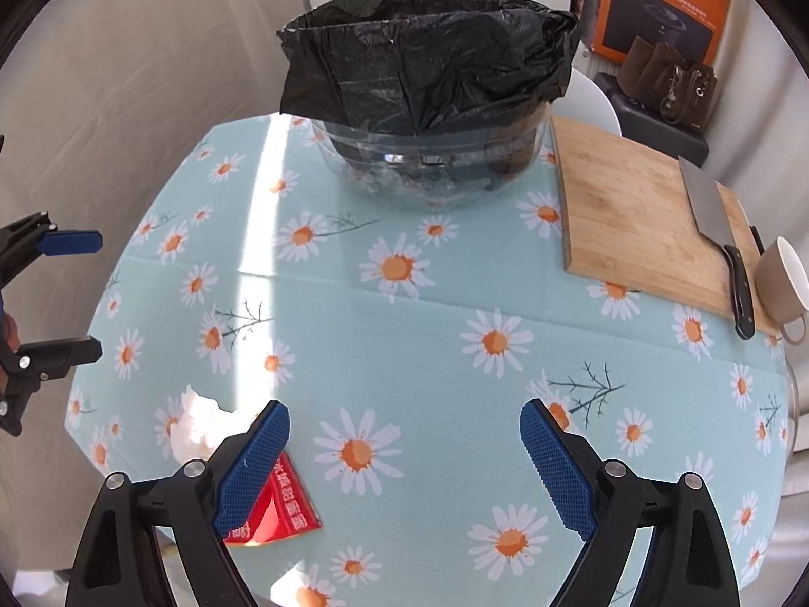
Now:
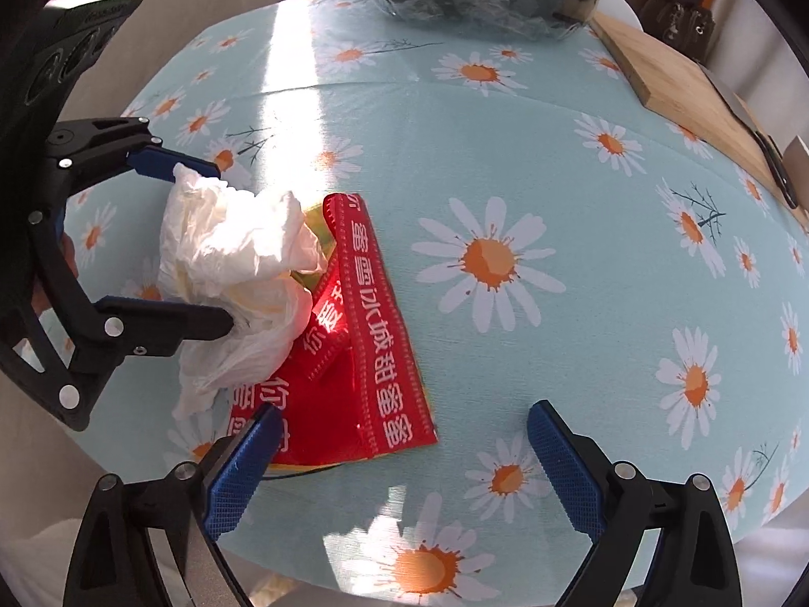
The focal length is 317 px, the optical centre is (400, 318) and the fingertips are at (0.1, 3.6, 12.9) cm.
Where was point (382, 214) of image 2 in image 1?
[299, 415]
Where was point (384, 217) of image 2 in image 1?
[300, 418]
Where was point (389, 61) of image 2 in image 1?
[329, 251]
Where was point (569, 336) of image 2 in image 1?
[399, 504]
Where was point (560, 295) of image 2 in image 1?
[398, 480]
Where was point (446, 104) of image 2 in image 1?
[359, 313]
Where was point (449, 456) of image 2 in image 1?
[323, 548]
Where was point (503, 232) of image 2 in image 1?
[369, 436]
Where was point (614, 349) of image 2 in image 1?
[432, 515]
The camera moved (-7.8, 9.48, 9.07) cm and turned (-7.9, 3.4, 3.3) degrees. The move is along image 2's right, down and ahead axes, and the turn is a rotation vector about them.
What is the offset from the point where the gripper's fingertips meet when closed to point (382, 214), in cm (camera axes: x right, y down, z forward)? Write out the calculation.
Match in image 1: (299, 415)
Lens distortion: too large to triangulate
Depth by eye ≈ 14.0 cm
Right of the camera ≈ -0.8 cm
Down from the camera ≈ -4.8 cm
Offset = (right, down, depth) - fingertips = (-0.8, -4.8, 14.0) - (0.1, 3.6, 12.9) = (-0.9, -8.4, 1.1) cm
Between the fingers? no
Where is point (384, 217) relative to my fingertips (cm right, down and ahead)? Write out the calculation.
Match in image 1: (300, 418)
Lens distortion: too large to triangulate
Depth by eye ≈ 14.0 cm
Right of the camera = (x - centre x) × depth / focal length = (384 - 400) × 14.0 / 317 = -0.7 cm
Down from the camera = (y - centre y) × depth / focal length = (217 - 318) × 14.0 / 317 = -4.5 cm
Offset = (right, down, depth) - fingertips = (-0.7, -4.5, 14.0) - (0.1, 3.6, 12.9) = (-0.8, -8.1, 1.1) cm
Between the fingers? no
